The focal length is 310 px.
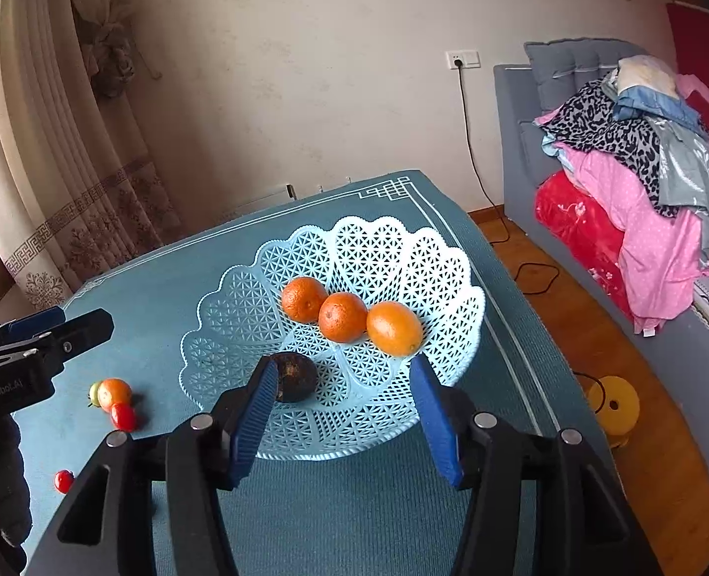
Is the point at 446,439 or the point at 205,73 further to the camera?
the point at 205,73

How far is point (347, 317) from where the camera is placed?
219mm

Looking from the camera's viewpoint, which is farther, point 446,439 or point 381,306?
point 381,306

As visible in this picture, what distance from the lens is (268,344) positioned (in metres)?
0.252

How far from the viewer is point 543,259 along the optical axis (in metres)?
1.282

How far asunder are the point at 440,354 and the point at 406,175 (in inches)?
14.41

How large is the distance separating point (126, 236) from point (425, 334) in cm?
111.5

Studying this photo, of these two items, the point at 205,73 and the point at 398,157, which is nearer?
the point at 205,73

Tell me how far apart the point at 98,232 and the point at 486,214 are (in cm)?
181.1

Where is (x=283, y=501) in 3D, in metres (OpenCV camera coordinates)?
(-0.044, 0.136, 0.155)

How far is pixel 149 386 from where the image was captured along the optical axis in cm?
24.9

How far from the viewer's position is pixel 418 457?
0.163 m

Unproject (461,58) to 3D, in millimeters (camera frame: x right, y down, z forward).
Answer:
(518, -1080, 1080)

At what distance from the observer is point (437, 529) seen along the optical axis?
0.125 meters

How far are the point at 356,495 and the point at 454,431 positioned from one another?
11.7cm

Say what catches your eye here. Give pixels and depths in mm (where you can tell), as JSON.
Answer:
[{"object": "small red tomato", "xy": [63, 481]}, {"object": "dark brown fruit", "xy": [294, 378], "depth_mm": 199}, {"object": "pale blue lattice basket", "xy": [227, 314], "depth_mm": 247}]

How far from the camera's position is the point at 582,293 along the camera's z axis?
106.3cm

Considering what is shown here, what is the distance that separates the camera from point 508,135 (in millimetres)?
1255
